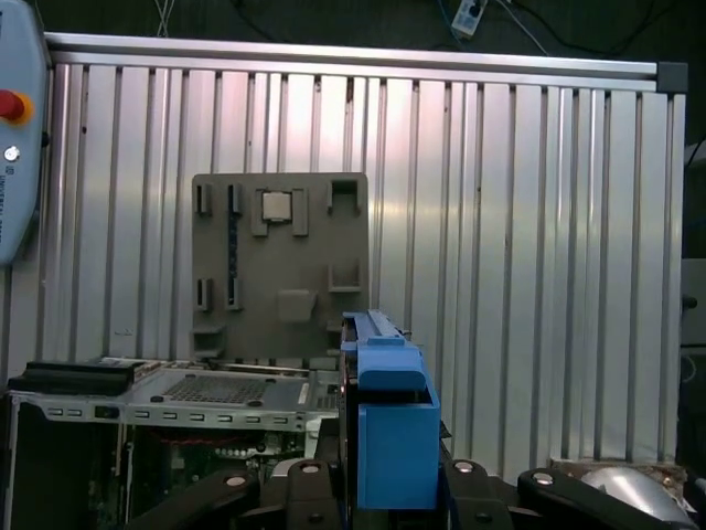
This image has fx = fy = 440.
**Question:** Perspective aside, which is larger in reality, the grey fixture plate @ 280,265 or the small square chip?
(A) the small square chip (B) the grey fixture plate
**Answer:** (B)

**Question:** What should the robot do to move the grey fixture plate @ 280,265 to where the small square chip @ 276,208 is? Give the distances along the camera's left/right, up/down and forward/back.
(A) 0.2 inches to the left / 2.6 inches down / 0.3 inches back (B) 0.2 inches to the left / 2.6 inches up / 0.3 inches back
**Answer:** (B)

